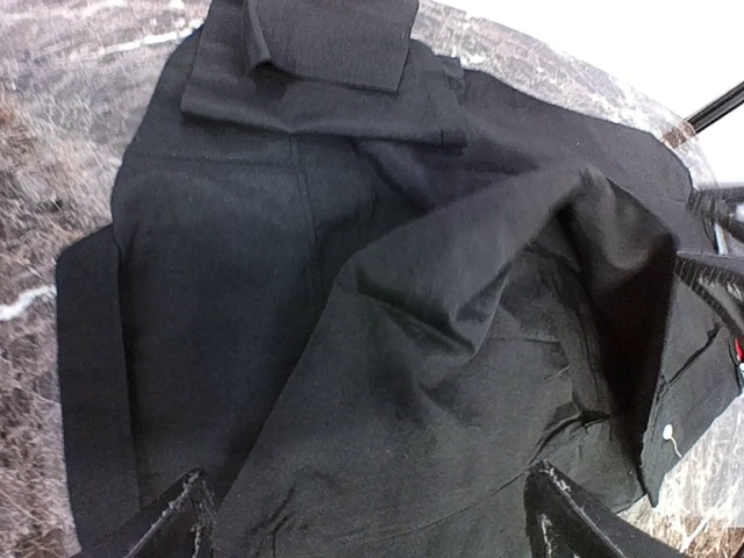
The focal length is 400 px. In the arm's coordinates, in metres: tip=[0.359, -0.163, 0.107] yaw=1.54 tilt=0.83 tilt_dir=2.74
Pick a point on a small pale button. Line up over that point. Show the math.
Small pale button: at (670, 431)
Going straight down, the gripper lands at: (303, 459)
Error right in the picture ~ 0.299 m
Error up in the picture ~ -0.022 m (measured in the arm's xy plane; from this camera angle, the point appears above the landing spot)
Picture right, in the arm's axes = (cos(yaw), sin(yaw)) = (cos(1.54), sin(1.54)) = (0.031, 1.000)
Picture up, in the arm's axes = (-sin(yaw), cos(yaw)) = (-1.000, 0.031)
Move = error right * picture right + error up * picture up = 0.299 * (0.031, 1.000) + (-0.022) * (-1.000, 0.031) = (0.031, 0.298) m
Target = tip + move = (0.359, -0.163) + (0.031, 0.298) = (0.390, 0.135) m
Length of the move = sqrt(0.031**2 + 0.298**2) = 0.300 m
Already lined up (within 0.02 m)? 0.300 >= 0.02, so no
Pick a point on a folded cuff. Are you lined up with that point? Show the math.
Folded cuff: at (320, 47)
Going straight down, the gripper lands at: (303, 459)
Error right in the picture ~ -0.005 m (measured in the arm's xy plane; from this camera angle, the point appears right of the landing spot)
Error up in the picture ~ 0.226 m
Picture right, in the arm's axes = (cos(yaw), sin(yaw)) = (cos(1.54), sin(1.54)) = (0.031, 1.000)
Picture up, in the arm's axes = (-sin(yaw), cos(yaw)) = (-1.000, 0.031)
Move = error right * picture right + error up * picture up = -0.005 * (0.031, 1.000) + 0.226 * (-1.000, 0.031) = (-0.226, 0.002) m
Target = tip + move = (0.359, -0.163) + (-0.226, 0.002) = (0.133, -0.161) m
Length of the move = sqrt((-0.226)**2 + 0.002**2) = 0.226 m
Lined up (within 0.02 m)? 0.226 >= 0.02, so no
